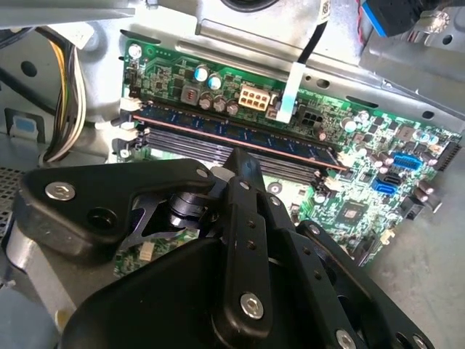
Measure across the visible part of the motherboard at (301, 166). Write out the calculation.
True size ≈ 23.6 cm
Edge pixels: (132, 120), (440, 205)
Size in pixels = √((440 - 132)² + (205 - 120)²) = 320 px
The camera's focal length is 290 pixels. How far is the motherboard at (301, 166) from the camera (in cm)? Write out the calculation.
Distance from the camera = focal length · true size / size in pixels = 290 · 23.6 / 320 = 21.4 cm
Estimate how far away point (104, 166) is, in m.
0.086
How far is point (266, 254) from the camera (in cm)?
8.1
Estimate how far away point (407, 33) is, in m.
0.147
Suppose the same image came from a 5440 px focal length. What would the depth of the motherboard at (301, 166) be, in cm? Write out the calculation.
Distance from the camera = focal length · true size / size in pixels = 5440 · 23.6 / 320 = 401.2 cm
